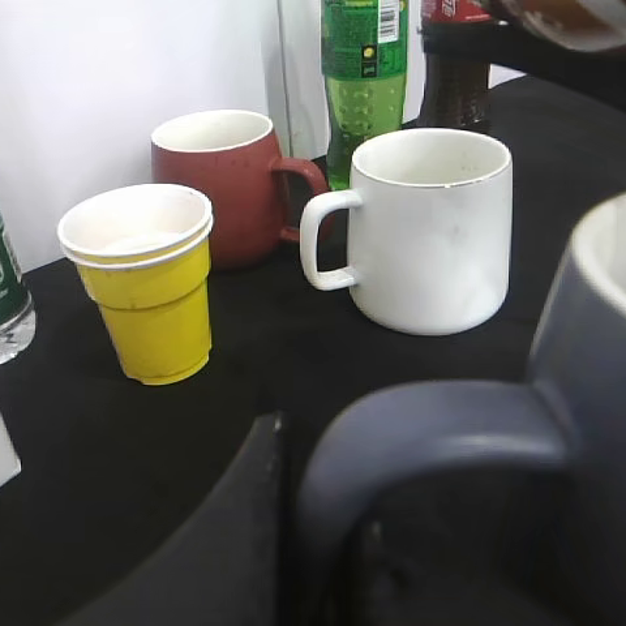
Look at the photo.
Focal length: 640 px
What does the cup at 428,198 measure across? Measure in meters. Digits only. 0.108
